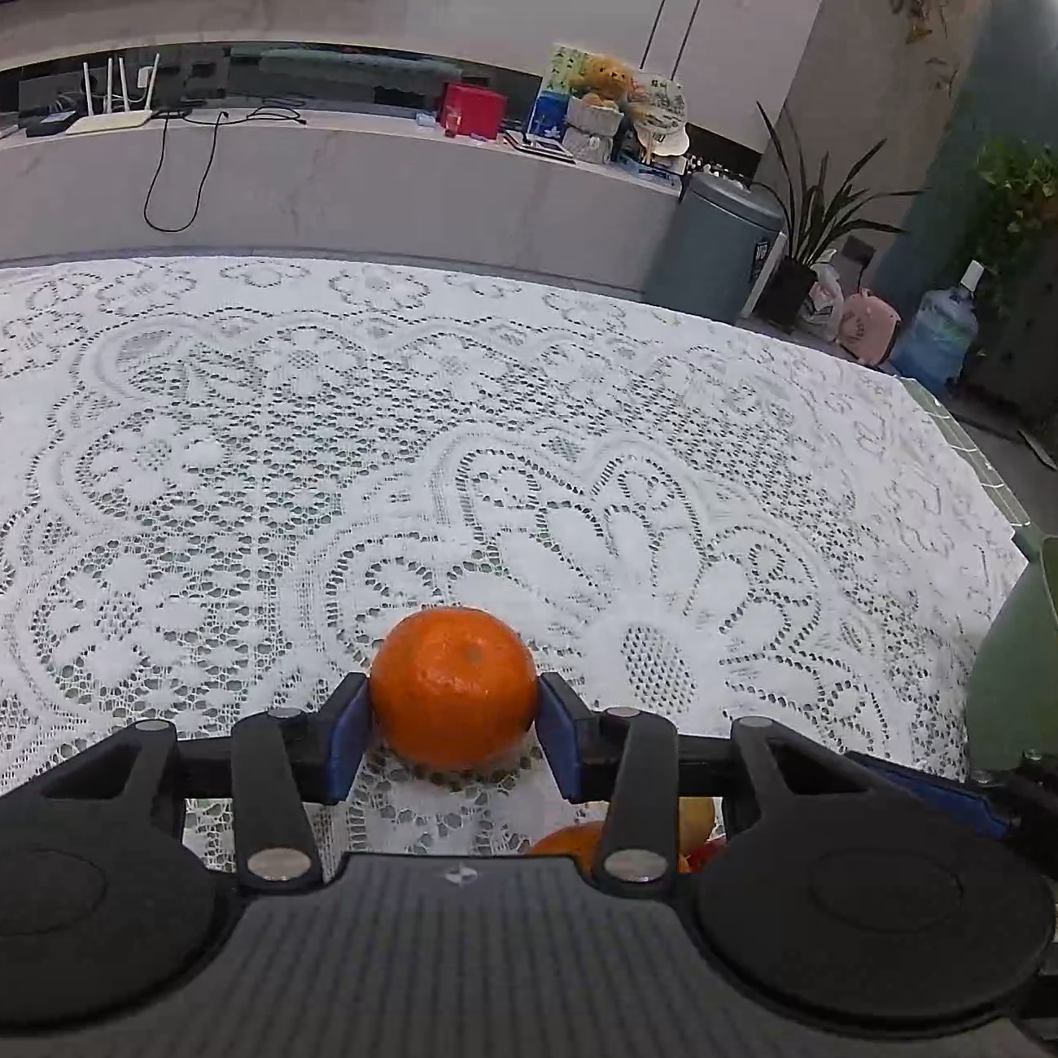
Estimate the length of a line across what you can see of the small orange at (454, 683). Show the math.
Real span ~ 4.1 cm
Edge pixels: (454, 607), (454, 773)
Apparent span = 773 - 607 = 166 px
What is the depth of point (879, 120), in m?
1.279
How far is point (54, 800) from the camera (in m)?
0.060
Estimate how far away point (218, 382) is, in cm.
25.5
